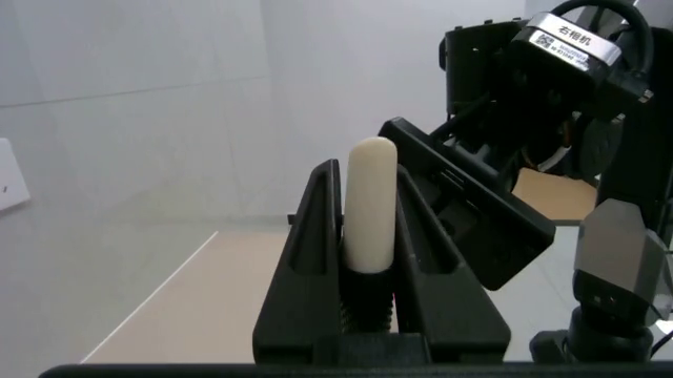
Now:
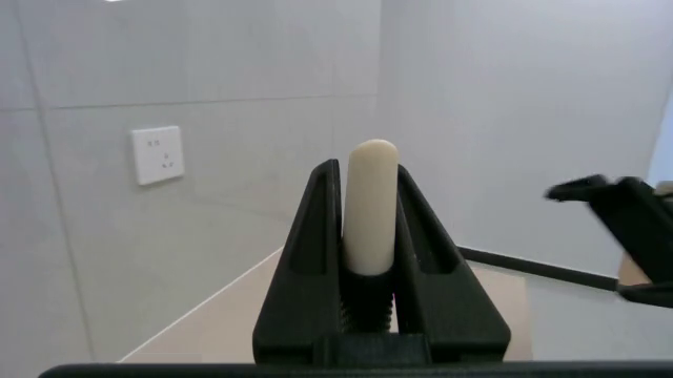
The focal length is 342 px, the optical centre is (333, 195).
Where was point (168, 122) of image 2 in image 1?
out of view
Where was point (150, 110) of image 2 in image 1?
out of view
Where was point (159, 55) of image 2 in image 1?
out of view
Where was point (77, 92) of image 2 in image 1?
out of view
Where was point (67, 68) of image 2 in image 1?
out of view
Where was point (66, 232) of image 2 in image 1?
out of view
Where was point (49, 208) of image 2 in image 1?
out of view
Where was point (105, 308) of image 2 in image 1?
out of view
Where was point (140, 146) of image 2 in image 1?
out of view
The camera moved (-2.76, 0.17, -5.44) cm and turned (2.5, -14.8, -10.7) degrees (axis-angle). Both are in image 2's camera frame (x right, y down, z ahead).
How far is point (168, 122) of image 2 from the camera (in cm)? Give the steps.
Same point in image 1: out of view, so can't triangulate
Depth ≈ 50.8 cm
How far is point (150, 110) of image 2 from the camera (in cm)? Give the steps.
Same point in image 1: out of view, so can't triangulate
Depth ≈ 48.0 cm
